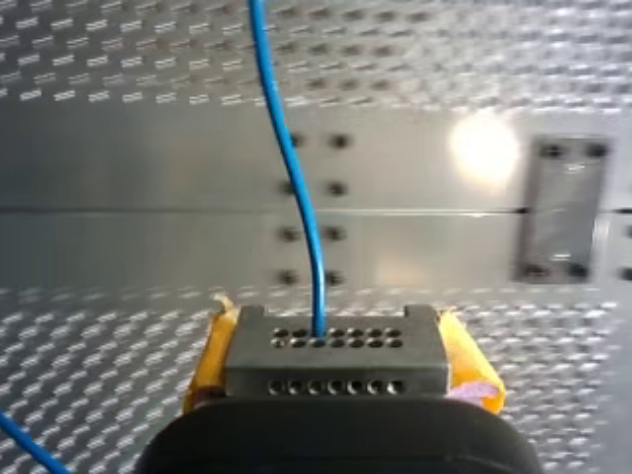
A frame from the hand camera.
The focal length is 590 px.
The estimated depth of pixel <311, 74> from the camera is 0.372 m.
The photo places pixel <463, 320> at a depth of 0.413 m.
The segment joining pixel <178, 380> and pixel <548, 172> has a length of 0.284 m.
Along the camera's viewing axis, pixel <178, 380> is 0.407 m out.
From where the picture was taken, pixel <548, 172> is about 0.390 m away.
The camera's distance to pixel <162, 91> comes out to 0.369 m.
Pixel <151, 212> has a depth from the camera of 0.383 m.
